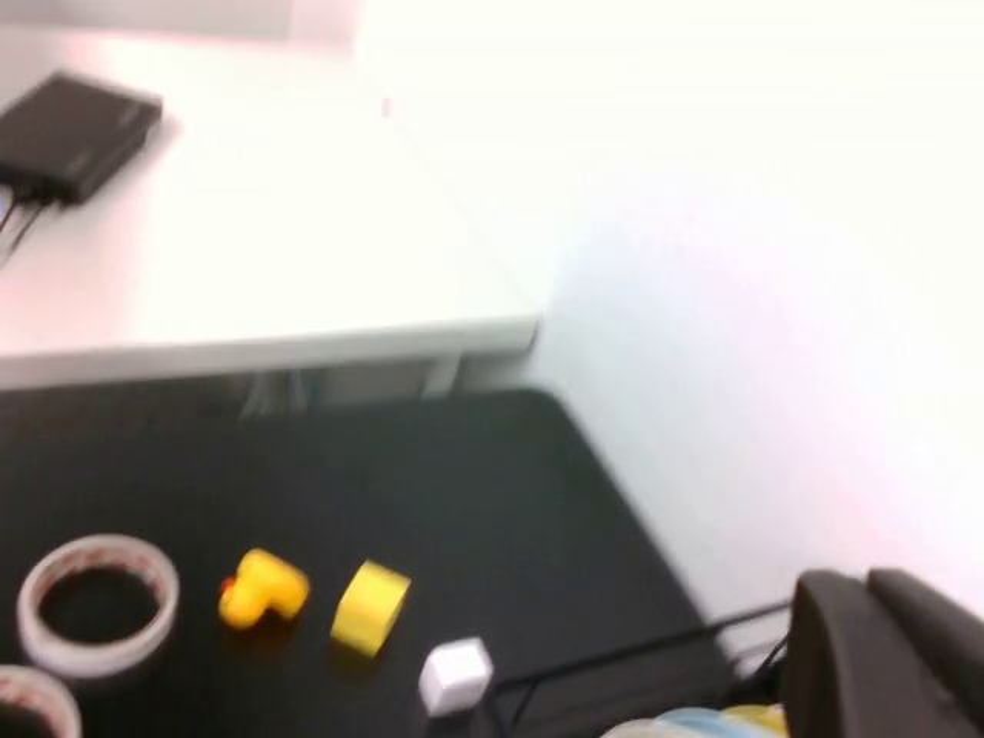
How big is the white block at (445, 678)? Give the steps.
Actual size: about 5.1 cm
Opposite edges: (420, 685), (493, 667)
Size in pixels = sqrt((493 - 420)^2 + (685 - 667)^2) = 75 px
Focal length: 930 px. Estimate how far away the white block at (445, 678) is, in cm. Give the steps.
Distance = focal length * actual size / size in pixels = 930 * 5.1 / 75 = 63.2 cm
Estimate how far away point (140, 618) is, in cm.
60.6
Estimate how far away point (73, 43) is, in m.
1.155
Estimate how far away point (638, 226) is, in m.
0.797
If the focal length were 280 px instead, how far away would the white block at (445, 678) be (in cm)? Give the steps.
Distance = focal length * actual size / size in pixels = 280 * 5.1 / 75 = 19.0 cm
